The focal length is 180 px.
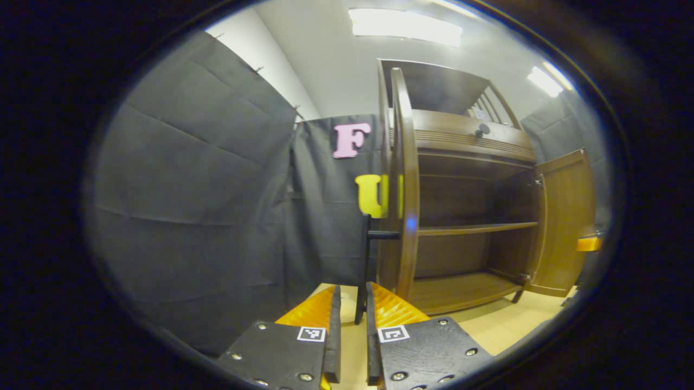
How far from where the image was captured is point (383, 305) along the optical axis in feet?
0.28

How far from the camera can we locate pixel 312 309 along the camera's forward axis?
0.09 metres

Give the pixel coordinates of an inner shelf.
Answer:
(471, 228)

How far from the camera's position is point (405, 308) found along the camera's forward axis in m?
0.08
